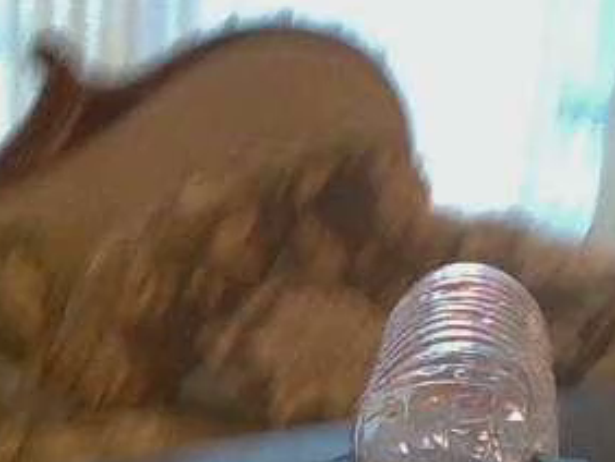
depth of the spot at x=179, y=77 - 1.65 metres
lens-to-spot at x=334, y=64 distance - 1.77 metres
range the spot at x=286, y=96 to the spot at x=271, y=59 - 0.08 metres
foreground pick, the spot at x=286, y=96 vs the spot at x=513, y=192 - the spot at x=286, y=96
distance from camera to the spot at x=297, y=70 - 1.72 metres
the spot at x=271, y=59 distance to camera - 1.70 metres
the spot at x=382, y=245 z distance from camera - 1.58 metres
